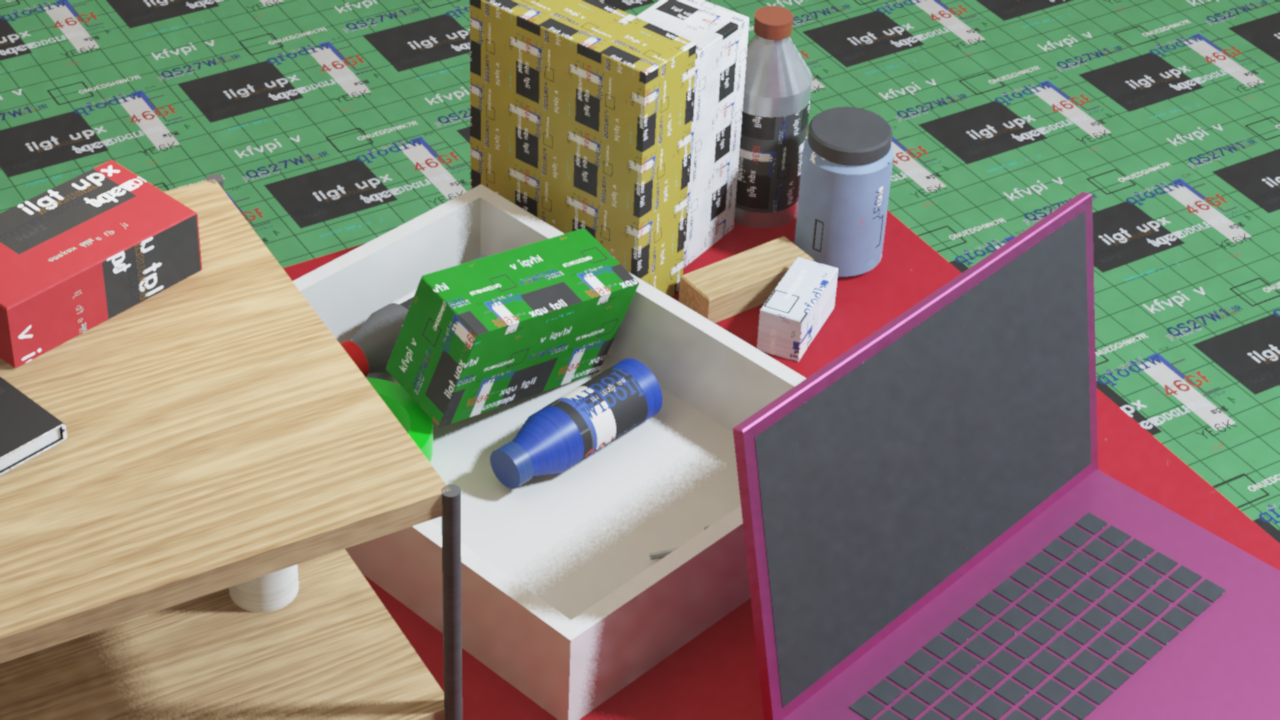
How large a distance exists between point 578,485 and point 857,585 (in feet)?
0.818

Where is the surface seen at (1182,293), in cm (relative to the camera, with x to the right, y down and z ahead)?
(77.8, -9.5, 358.2)

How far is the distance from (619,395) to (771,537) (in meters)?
0.288

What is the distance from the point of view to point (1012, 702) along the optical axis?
1.576 metres

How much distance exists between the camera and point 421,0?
4162mm

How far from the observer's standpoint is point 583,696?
155.9cm

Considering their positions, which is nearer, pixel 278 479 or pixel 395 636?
pixel 278 479

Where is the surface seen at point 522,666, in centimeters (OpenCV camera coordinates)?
(-7.4, 19.3, 157.0)

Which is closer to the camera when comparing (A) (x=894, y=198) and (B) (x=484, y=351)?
(B) (x=484, y=351)

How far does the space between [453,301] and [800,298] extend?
0.297 m

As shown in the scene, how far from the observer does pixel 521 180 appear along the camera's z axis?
1.903m

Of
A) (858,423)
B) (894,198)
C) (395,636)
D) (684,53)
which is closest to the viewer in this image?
(395,636)

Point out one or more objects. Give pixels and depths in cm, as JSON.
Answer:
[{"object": "block", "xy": [738, 280], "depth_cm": 190.2}, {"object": "box", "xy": [586, 124], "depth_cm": 182.6}]

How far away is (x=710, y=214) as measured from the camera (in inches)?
77.11

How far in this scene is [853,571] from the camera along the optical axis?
1.570 metres

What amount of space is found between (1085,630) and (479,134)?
1.995 ft

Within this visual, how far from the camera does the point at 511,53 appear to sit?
6.044 ft

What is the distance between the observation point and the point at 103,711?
132.8 centimetres
